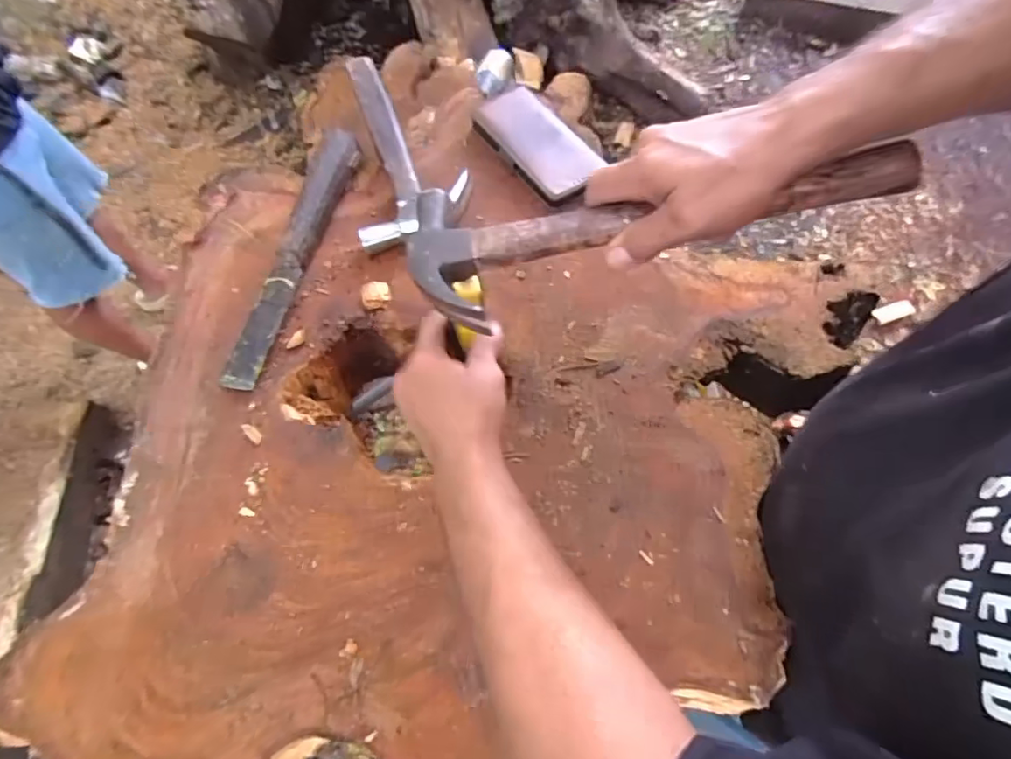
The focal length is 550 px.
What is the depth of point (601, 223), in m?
0.358
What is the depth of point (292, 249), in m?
0.550
